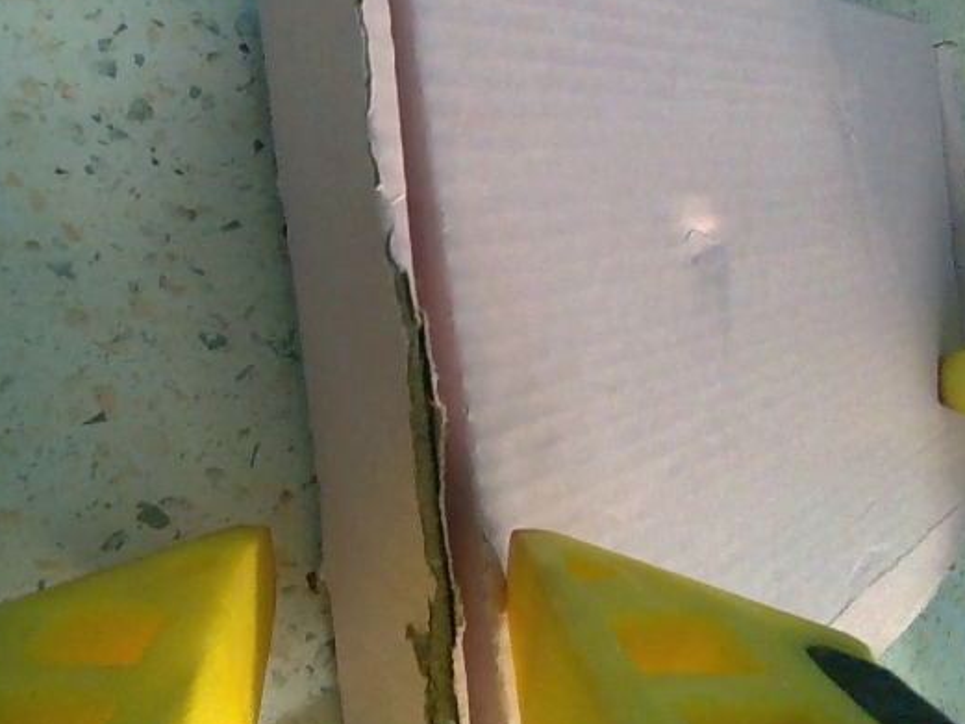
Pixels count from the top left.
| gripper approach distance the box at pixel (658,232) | 51 mm |
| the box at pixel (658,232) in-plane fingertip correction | right 46 mm; up 27 mm |
